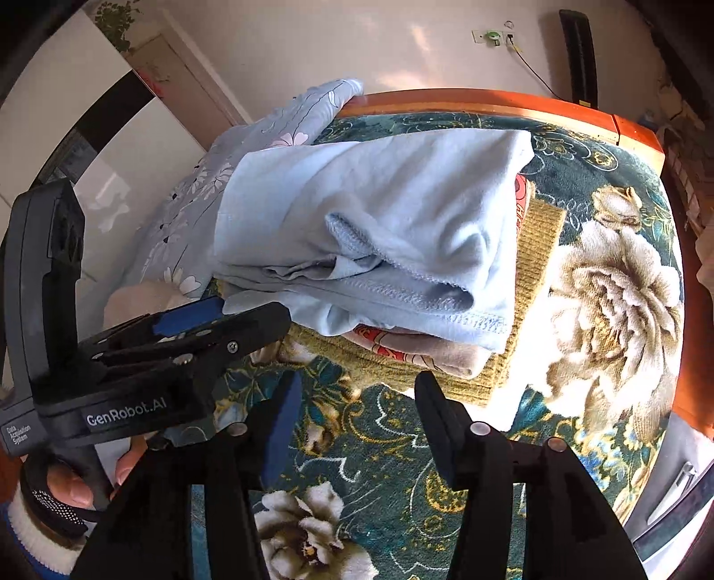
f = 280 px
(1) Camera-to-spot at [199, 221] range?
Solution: 538 mm
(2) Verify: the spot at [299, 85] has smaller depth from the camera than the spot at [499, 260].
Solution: No
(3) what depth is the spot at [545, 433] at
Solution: 168 mm
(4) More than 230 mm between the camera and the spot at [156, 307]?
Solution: Yes
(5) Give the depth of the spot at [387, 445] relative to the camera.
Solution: 223 mm
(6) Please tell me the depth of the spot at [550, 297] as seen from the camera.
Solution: 216 mm
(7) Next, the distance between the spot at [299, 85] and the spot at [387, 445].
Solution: 2500 mm
